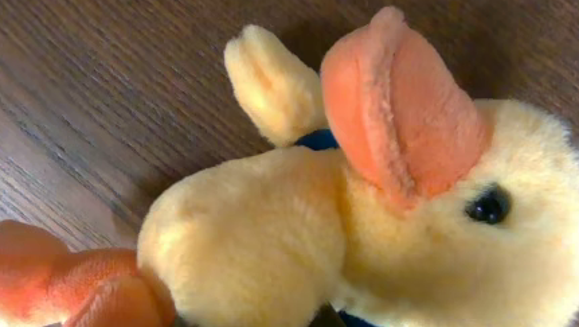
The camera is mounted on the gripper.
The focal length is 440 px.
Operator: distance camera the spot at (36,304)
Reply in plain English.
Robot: From where the picture was taken, the spot at (36,304) is about 94 mm away.
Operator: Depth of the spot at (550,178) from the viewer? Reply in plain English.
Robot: From the lens, the spot at (550,178) is about 83 mm away.
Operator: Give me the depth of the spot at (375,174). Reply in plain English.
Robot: From the lens, the spot at (375,174) is about 82 mm away.
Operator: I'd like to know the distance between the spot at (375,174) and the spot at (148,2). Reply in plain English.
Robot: Measured in 3D, the distance from the spot at (375,174) to the spot at (148,2) is 90 mm.
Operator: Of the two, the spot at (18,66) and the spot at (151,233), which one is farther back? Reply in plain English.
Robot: When the spot at (18,66) and the spot at (151,233) are compared by camera distance, the farther is the spot at (18,66).
